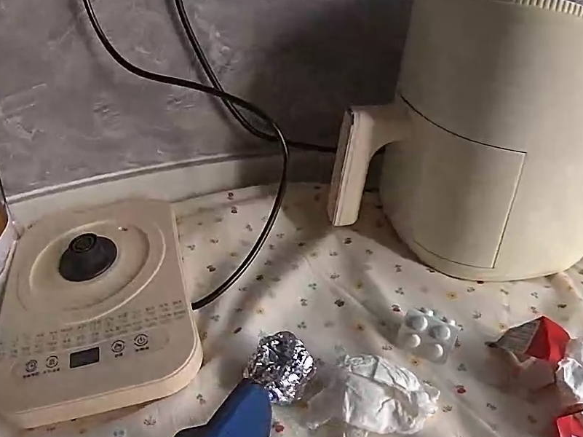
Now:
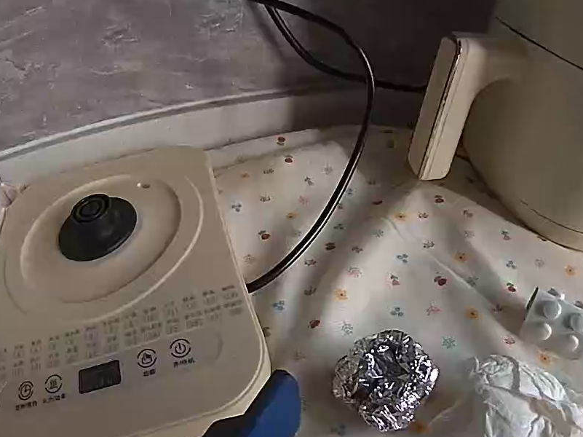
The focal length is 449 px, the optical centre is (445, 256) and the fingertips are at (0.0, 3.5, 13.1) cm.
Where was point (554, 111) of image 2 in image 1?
[432, 166]
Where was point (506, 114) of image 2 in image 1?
[402, 170]
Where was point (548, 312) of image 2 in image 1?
[416, 325]
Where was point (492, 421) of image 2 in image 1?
[349, 398]
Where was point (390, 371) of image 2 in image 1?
[279, 358]
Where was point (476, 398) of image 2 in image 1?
[341, 382]
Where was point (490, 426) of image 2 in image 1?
[347, 401]
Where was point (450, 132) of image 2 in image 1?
[353, 187]
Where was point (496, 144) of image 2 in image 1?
[397, 195]
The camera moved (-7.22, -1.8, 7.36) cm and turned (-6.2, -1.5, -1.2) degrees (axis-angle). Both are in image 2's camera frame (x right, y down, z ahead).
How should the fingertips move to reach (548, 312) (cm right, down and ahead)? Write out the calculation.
In image 1: (416, 325)
Lens distortion: small
With the camera's turn undone = (416, 325) rotated by (6.2, 1.5, 1.2) degrees = (427, 275)
Disparity in x = 427 - 548 = -121 px
Pixels from centre = 427 - 445 = -18 px
Depth = (focal length * move right - pixels from centre * move ahead) / disparity = (449 * (-7.22) - (-18) * 7.36) / (-121) = (-3241.78 - (-132.48)) / (-121) = -3109.3 / (-121) = 25.7 cm
Right of the camera = (x - centre x) * depth / focal length = (548 - 445) * 25.7 / 449 = 5.9 cm
Down from the camera = (y - centre y) * depth / focal length = (312 - 256) * 25.7 / 449 = 3.2 cm
Offset = (right, down, depth) - fingertips = (5.9, 3.2, 25.7) - (0.0, 3.5, 13.1) = (5.9, -0.3, 12.6) cm
Between the fingers? no
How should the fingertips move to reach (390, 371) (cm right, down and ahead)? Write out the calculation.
In image 1: (279, 358)
Lens distortion: too large to triangulate
Estimated depth ≈ 18.9 cm
Right of the camera ≈ -2.4 cm
Down from the camera ≈ 5.0 cm
Offset = (right, down, depth) - fingertips = (-2.4, 5.0, 18.9) - (0.0, 3.5, 13.1) = (-2.4, 1.5, 5.8) cm
Between the fingers? no
